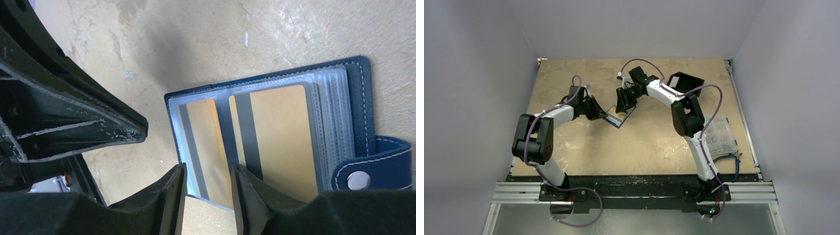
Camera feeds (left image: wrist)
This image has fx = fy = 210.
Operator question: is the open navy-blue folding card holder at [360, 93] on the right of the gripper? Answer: Yes
